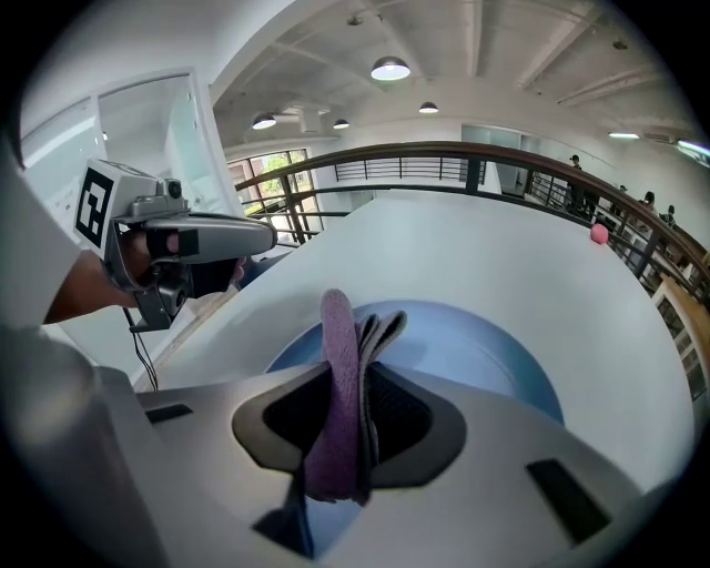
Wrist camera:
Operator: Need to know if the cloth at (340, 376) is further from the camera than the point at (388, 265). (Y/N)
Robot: N.
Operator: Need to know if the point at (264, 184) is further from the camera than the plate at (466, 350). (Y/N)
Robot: Y.
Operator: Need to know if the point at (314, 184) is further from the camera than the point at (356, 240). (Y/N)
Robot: Y.
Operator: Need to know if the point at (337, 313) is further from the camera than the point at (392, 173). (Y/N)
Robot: N.
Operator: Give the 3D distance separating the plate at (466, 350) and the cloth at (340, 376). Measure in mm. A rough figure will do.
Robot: 134 mm.
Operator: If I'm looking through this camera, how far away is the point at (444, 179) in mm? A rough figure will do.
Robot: 5194 mm.
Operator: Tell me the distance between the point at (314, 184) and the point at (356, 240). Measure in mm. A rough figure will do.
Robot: 7413 mm.
